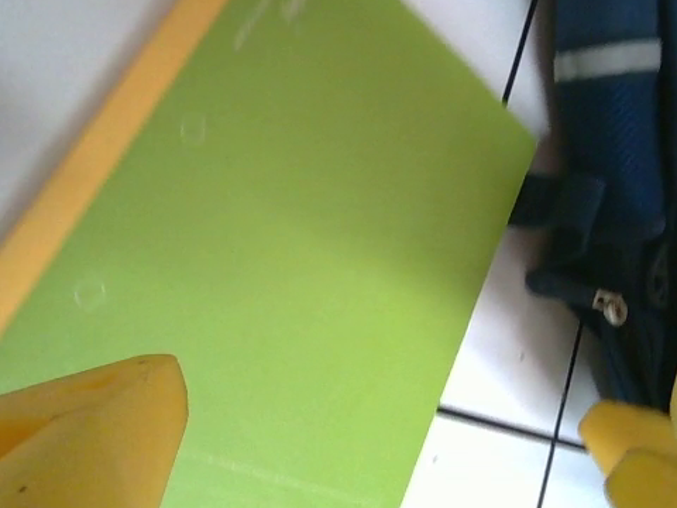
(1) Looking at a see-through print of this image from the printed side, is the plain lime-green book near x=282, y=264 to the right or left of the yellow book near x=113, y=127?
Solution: right
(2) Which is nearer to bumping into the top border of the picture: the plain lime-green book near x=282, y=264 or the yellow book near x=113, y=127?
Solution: the yellow book
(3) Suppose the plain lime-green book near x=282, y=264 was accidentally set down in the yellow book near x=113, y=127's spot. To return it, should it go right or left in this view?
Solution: right
